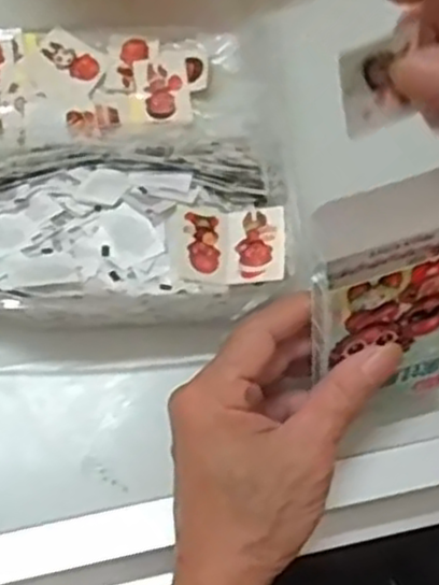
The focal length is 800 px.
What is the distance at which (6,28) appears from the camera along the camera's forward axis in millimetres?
493

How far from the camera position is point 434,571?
531 mm

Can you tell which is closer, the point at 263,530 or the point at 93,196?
the point at 263,530

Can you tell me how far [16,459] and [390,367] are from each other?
0.201 meters

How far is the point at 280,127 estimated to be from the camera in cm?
50.0

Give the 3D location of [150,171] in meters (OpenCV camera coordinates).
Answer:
(-0.036, -0.063, 0.423)

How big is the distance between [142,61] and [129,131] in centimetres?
4.6

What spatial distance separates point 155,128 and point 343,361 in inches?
7.28

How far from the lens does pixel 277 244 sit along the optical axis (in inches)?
15.97

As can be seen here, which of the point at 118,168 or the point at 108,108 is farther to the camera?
the point at 108,108

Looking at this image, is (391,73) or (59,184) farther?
(59,184)

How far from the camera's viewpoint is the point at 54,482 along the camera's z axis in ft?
1.352

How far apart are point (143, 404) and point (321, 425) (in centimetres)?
11.2

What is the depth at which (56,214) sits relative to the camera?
40.4 centimetres

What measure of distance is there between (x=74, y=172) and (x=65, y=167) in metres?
0.013

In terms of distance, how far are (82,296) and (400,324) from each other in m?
0.146

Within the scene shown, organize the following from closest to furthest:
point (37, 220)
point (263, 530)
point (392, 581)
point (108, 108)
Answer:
1. point (263, 530)
2. point (37, 220)
3. point (108, 108)
4. point (392, 581)

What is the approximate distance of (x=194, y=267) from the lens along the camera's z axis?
1.324 feet

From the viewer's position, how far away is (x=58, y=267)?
380 millimetres

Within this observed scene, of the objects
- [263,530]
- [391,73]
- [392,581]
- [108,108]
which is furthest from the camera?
[392,581]

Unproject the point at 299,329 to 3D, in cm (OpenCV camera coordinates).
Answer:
(3.6, 1.7, 36.4)

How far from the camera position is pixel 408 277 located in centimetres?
34.0

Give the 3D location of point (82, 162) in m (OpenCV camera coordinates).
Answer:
(-0.073, -0.068, 0.430)
